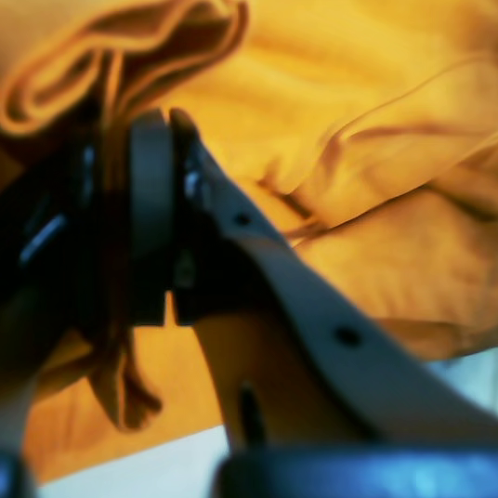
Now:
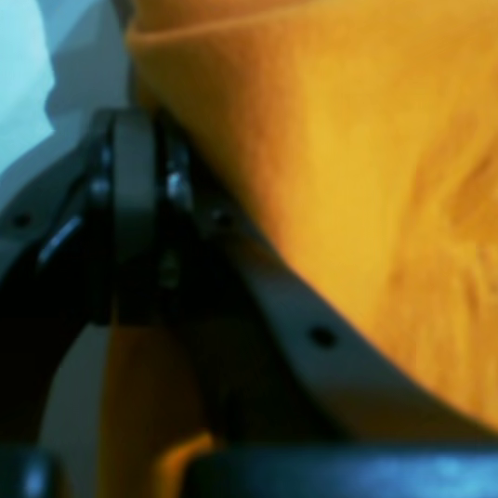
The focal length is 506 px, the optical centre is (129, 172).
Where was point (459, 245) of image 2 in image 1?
hidden
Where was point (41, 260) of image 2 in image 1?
on the gripper
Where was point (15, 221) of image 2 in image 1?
on the gripper
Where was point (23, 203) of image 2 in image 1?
on the gripper
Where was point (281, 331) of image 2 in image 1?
on the gripper
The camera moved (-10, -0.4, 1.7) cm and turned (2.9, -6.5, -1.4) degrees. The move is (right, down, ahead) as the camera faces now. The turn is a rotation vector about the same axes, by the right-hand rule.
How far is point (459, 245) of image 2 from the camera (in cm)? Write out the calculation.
Match in image 1: hidden, so can't triangulate
Depth ≈ 14.4 cm
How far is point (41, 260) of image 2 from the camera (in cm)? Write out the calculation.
Match in image 1: it moves with the camera, so can't triangulate
Depth ≈ 8.1 cm
